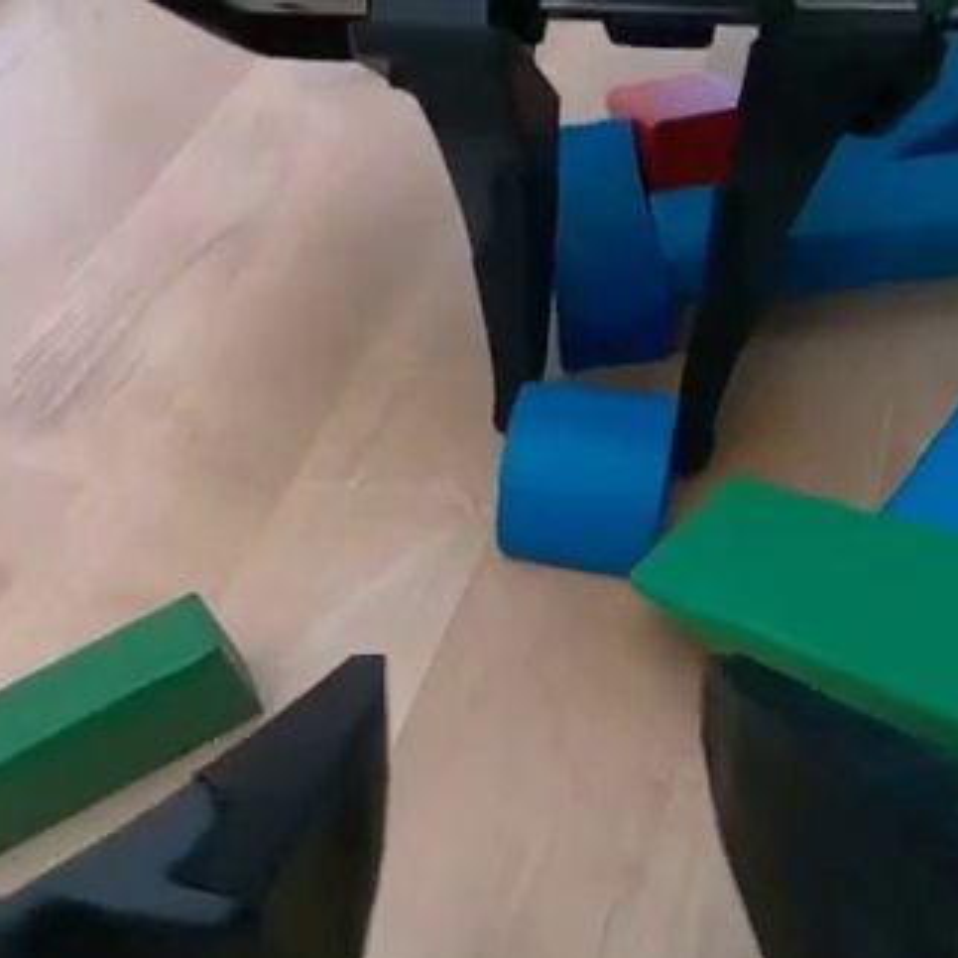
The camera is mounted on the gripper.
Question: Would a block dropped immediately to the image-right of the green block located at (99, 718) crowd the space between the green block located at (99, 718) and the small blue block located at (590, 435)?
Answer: yes

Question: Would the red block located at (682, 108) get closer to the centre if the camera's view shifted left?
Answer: no

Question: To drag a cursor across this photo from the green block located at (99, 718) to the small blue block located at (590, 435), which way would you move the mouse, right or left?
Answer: right

